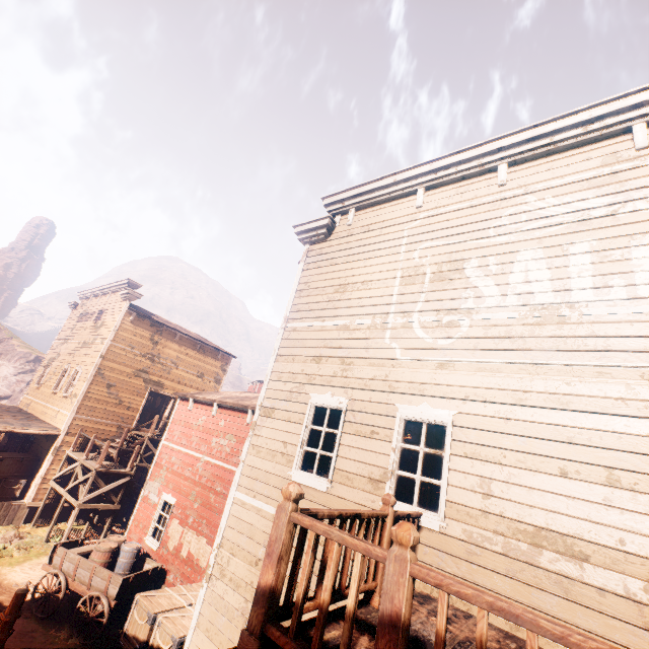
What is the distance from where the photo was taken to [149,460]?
62.3ft

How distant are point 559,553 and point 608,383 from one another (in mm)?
2186

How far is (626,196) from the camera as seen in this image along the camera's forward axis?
5102 mm

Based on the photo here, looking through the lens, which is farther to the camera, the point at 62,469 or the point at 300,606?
the point at 62,469

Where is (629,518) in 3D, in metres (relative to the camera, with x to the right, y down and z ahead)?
(3.43, 2.19, 3.66)

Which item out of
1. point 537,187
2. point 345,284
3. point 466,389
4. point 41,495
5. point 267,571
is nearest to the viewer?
point 267,571

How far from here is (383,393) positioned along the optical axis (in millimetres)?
6027

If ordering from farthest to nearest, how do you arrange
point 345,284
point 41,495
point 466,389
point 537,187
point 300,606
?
1. point 41,495
2. point 345,284
3. point 537,187
4. point 466,389
5. point 300,606

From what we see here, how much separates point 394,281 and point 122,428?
60.2 ft

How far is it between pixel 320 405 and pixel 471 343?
3.14m

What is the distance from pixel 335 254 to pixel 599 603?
7.49m

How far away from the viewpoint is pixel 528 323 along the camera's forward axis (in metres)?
5.10

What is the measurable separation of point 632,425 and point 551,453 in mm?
957

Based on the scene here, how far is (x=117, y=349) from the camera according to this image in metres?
18.1

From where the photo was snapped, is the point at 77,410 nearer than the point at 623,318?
No

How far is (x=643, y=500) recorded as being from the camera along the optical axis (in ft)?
12.0

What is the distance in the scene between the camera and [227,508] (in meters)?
6.93

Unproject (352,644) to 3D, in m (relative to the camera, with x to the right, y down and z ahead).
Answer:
(0.24, 2.70, 2.74)

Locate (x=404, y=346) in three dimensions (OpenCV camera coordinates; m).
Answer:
(1.52, 0.42, 6.19)

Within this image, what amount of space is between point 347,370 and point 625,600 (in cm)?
468

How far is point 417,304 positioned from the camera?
21.1ft

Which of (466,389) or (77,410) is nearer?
(466,389)

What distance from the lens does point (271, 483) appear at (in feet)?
21.6
